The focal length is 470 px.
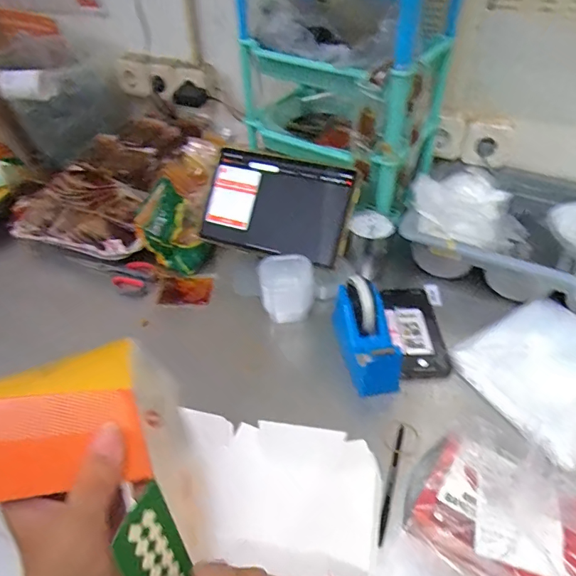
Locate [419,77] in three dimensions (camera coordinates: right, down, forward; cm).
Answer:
(18.7, -30.1, 66.6)

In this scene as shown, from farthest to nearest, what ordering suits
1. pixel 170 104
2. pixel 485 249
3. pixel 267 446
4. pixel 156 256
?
pixel 170 104 > pixel 156 256 > pixel 485 249 > pixel 267 446

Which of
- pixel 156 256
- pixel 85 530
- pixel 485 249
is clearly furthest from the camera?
pixel 156 256

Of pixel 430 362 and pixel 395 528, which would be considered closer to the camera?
pixel 395 528

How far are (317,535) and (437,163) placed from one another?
72.4 centimetres

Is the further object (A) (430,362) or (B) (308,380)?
(B) (308,380)

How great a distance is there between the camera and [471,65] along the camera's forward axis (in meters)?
0.857

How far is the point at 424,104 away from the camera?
2.355ft

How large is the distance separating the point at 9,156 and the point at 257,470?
3.281 ft

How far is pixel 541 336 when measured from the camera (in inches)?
26.58

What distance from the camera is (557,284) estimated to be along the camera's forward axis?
0.712 m

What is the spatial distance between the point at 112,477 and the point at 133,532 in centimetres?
3.1

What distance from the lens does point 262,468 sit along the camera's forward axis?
0.564 meters

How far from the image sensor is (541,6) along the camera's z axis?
2.503 ft

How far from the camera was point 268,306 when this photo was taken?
0.707 metres

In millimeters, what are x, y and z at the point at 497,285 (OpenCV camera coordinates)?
(339, -4, 756)

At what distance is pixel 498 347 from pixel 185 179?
2.379 ft

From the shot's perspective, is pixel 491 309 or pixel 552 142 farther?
pixel 552 142

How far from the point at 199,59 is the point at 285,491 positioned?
36.75 inches

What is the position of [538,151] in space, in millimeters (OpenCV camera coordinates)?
(488, -265, 909)

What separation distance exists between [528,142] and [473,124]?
0.446 feet

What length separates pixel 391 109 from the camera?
0.686 meters

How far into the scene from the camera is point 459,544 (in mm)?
456
